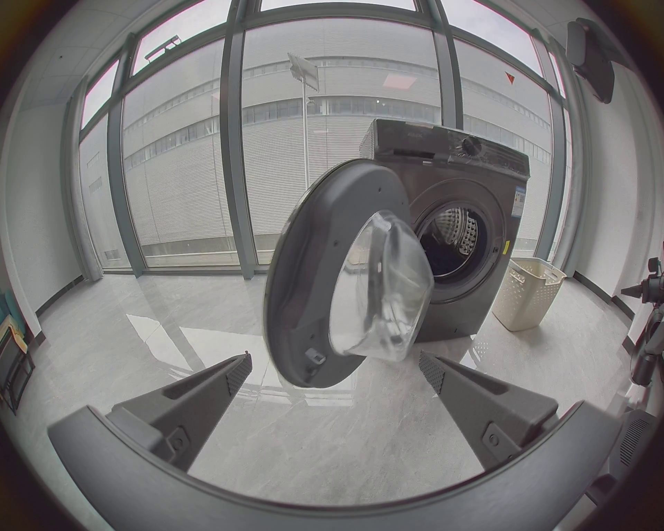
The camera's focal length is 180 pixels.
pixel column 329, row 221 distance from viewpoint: 19 centimeters.
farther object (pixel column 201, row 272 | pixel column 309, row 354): Pixel column 201, row 272.
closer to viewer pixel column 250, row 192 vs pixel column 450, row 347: Pixel column 450, row 347.
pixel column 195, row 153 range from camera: 99 centimeters.
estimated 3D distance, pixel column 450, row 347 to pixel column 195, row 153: 199 centimeters.
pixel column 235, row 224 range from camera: 112 centimeters.
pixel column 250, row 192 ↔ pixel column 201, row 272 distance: 85 centimeters.
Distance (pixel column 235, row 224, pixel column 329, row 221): 117 centimeters.
